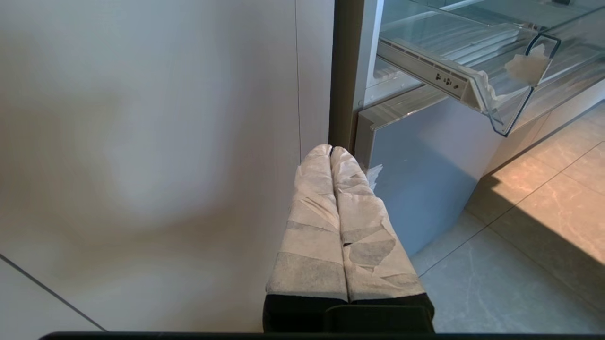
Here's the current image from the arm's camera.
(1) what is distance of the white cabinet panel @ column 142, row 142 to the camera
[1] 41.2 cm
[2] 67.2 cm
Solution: 1
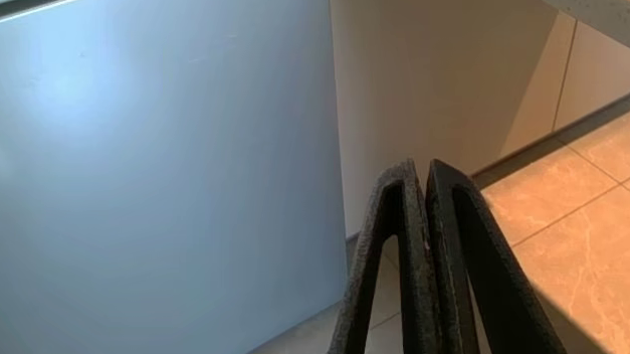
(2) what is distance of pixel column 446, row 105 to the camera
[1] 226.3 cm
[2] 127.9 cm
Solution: 2
